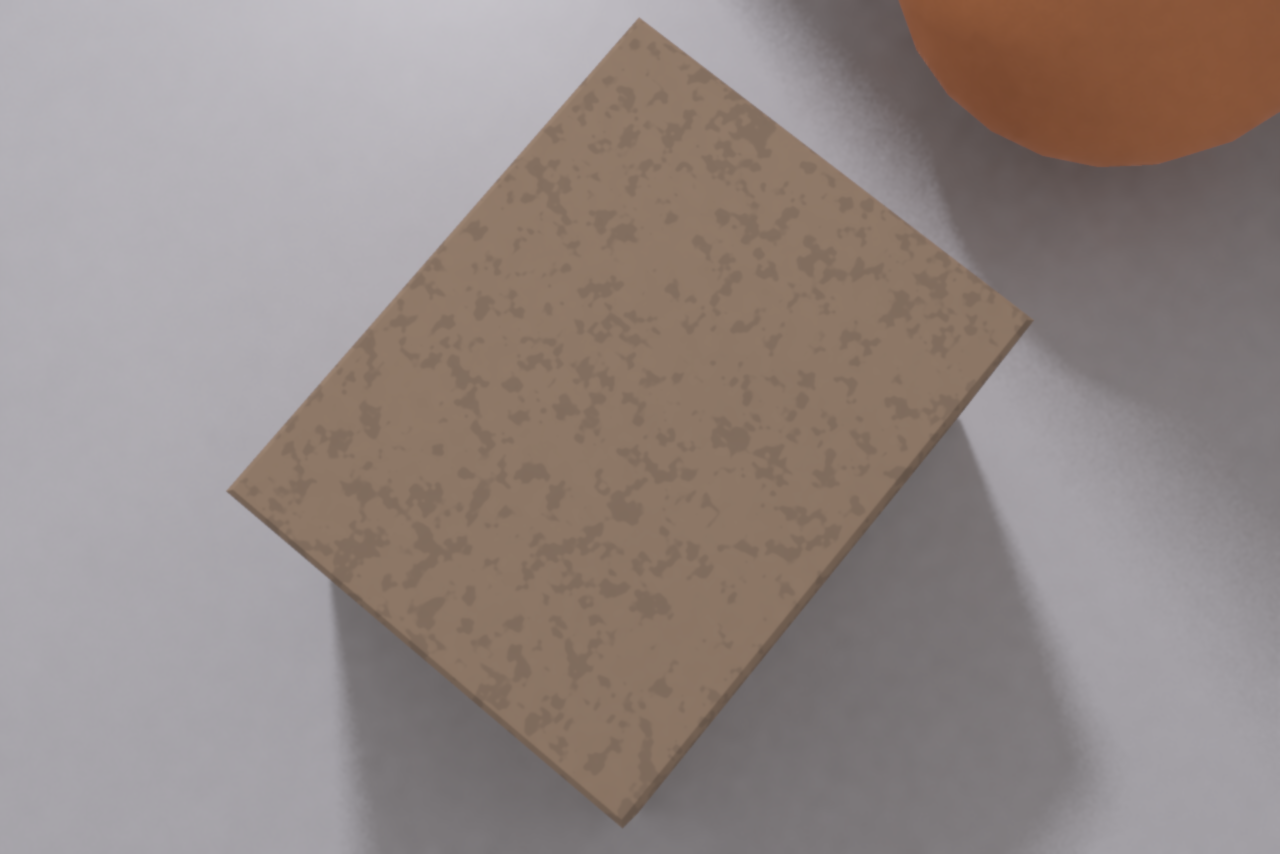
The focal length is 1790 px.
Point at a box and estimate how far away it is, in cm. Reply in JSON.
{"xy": [630, 417], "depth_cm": 23.6}
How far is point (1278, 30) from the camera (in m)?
0.256
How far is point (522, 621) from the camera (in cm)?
23.2
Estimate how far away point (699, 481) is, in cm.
23.4
